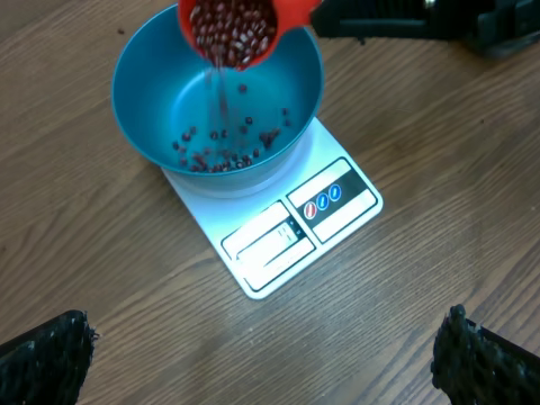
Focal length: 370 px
Straight-line distance, gripper fingertips to the scoop at (291, 20)?
a. 1.9cm
b. 8.7cm
c. 18.7cm
d. 4.0cm
c.

Relative to the gripper, where exactly is the blue bowl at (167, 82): left/right, above/below, ahead/behind?
a. 9.4cm right, 2.4cm down, 28.1cm forward
b. 9.4cm right, 2.4cm up, 28.1cm forward
c. 9.4cm left, 2.4cm down, 28.1cm forward
d. 9.4cm left, 2.4cm up, 28.1cm forward
d.

How far to the left or right of where the gripper is pointing is the white scale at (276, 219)?
0.7cm right

How far is the white scale in front of your fingers, counting only the gripper's forward direction?
a. 5.0cm
b. 10.5cm
c. 22.0cm
c.

